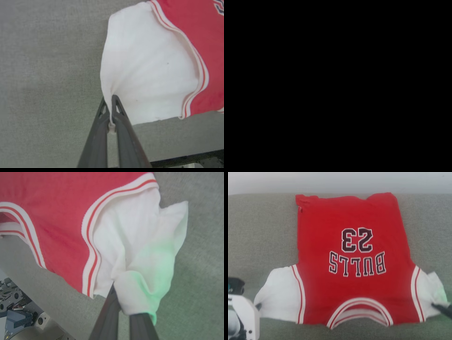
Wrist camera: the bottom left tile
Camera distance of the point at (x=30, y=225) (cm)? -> 17.6 cm
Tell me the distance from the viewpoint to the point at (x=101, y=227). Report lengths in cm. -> 14.0 cm
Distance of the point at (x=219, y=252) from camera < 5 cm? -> no
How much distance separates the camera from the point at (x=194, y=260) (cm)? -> 11.6 cm
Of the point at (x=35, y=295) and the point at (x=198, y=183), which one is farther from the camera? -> the point at (x=35, y=295)
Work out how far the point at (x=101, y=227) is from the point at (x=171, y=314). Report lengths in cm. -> 12.8 cm
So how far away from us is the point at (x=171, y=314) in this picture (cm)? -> 12.3 cm
